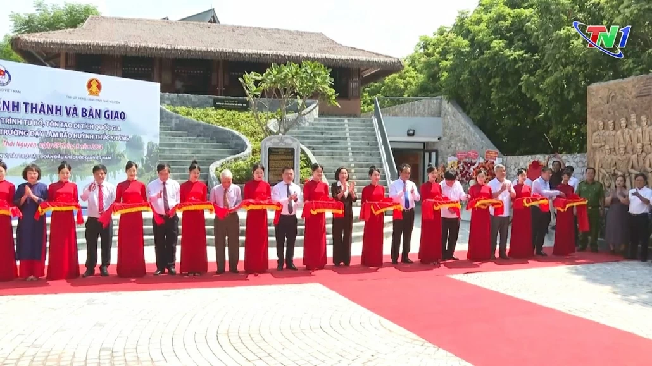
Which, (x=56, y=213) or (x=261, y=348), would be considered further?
(x=56, y=213)

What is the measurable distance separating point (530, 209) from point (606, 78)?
6023mm

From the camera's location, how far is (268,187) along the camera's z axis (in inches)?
282

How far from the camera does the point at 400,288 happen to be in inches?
244

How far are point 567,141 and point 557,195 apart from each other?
9.55 meters

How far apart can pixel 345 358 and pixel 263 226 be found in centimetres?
345

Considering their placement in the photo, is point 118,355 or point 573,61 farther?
point 573,61

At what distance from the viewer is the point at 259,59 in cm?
1920

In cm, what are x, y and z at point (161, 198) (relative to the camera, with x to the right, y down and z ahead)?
(-218, 21, 676)

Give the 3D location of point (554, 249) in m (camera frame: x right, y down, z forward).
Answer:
(4.05, 1.18, 9.03)

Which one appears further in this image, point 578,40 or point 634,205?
point 578,40

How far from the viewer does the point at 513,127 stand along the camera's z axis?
722 inches

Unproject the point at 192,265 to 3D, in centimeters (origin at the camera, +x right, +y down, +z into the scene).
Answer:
(-179, 111, 679)

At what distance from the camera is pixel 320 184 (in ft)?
24.2

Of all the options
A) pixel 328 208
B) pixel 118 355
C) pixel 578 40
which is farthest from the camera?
pixel 578 40

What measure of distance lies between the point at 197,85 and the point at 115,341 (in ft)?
60.5

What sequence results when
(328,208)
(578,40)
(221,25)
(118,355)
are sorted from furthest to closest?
(221,25), (578,40), (328,208), (118,355)

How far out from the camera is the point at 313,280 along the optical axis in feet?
21.8

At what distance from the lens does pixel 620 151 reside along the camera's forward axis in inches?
374

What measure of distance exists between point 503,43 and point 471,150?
12.1 feet

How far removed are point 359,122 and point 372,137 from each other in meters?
1.30

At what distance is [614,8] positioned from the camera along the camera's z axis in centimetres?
1127

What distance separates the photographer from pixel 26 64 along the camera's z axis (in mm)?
8914
